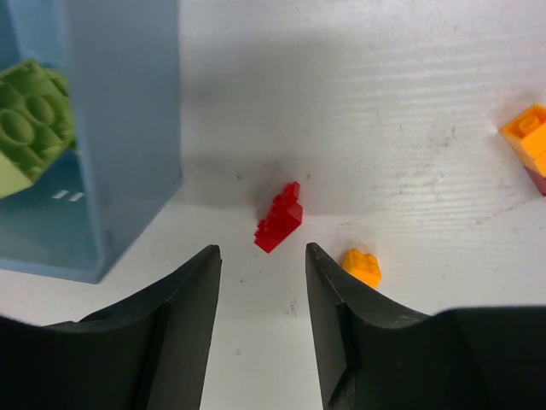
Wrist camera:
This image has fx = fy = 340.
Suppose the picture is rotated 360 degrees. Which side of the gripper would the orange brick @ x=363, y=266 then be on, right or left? right
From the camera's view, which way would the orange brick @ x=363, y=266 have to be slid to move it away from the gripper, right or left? right
